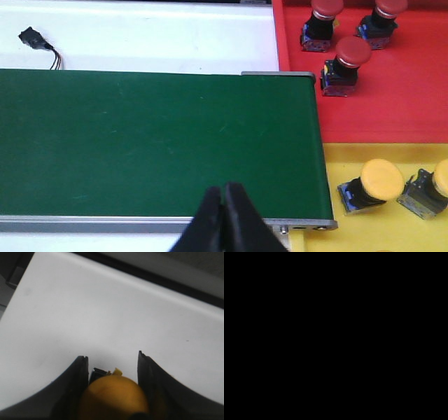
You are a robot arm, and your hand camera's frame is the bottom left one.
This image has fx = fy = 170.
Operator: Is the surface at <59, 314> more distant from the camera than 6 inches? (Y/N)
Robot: Y
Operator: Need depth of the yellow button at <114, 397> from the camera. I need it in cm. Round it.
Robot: 9 centimeters
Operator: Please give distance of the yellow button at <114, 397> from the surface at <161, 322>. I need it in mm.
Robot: 163 millimeters
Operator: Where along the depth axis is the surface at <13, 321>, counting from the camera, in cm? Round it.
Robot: 22 centimeters
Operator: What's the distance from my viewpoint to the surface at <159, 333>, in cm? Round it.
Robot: 23 centimeters
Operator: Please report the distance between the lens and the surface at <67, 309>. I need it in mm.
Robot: 226 millimeters
